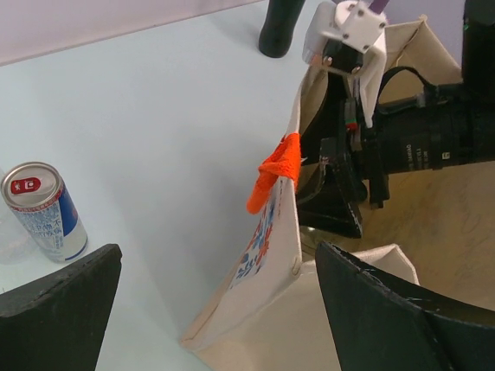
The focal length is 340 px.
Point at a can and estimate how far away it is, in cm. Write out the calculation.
Position in the image: (36, 195)
Opposite edges: (25, 227), (70, 195)
Apparent size = √((70 − 25)² + (227 − 195)²) = 55 px
Actual size ≈ 5.2 cm
Distance = focal length × actual size ÷ apparent size = 340 × 5.2 ÷ 55 = 32.1 cm
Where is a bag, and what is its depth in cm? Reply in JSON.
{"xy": [271, 296], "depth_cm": 18.5}
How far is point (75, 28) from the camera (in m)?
0.61
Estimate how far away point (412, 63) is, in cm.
32.7
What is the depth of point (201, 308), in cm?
40.1
